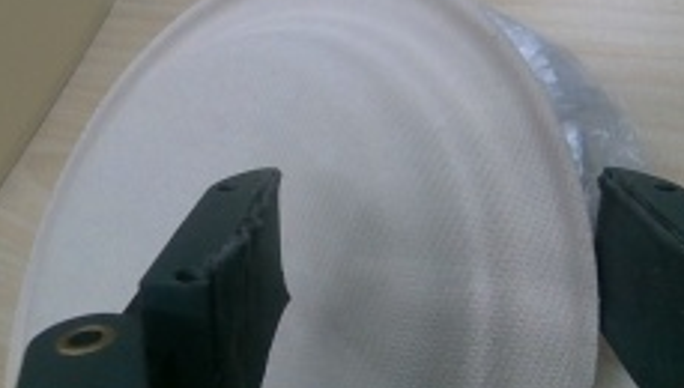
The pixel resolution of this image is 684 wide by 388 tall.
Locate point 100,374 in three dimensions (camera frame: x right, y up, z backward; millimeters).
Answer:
(-22, -17, -63)

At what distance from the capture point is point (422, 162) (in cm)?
11.8

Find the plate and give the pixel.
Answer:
(374, 258)

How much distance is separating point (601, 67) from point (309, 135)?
0.368 feet

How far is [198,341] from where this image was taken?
0.072 m

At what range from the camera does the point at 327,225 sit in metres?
0.110

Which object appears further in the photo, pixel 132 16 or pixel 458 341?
pixel 132 16

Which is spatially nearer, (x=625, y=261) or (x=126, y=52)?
(x=625, y=261)

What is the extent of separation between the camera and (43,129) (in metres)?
0.262

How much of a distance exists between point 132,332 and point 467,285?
52 millimetres

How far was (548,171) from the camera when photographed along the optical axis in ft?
0.293

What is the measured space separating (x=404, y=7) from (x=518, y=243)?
0.067 meters

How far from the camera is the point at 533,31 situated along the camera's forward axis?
20.6 cm

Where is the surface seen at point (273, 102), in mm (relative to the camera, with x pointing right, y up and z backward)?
(-15, 20, -143)

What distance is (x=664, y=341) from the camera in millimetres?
77

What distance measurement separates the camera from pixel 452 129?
0.118 metres

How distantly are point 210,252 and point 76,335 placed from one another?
0.017 metres
